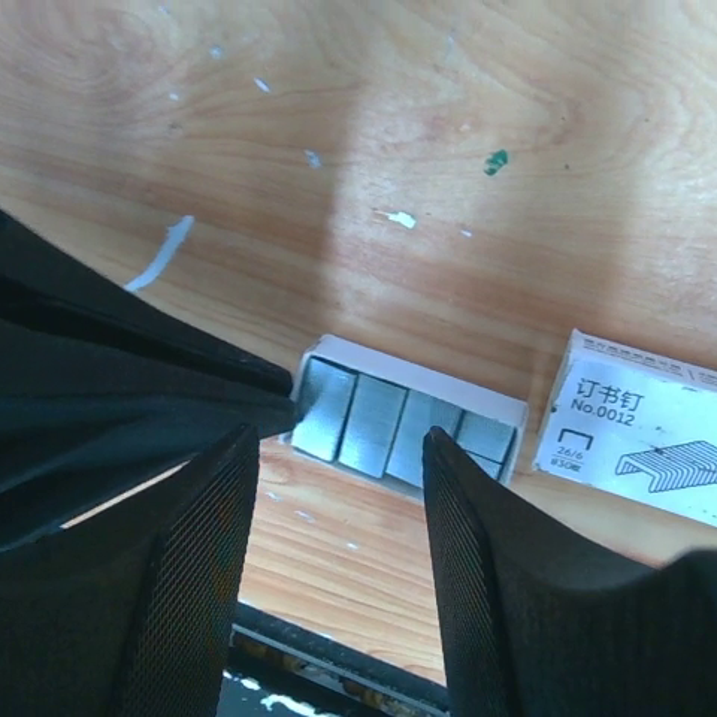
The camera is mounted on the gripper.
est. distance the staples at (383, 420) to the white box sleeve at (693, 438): 6.9 cm.
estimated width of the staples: 1.2 cm.
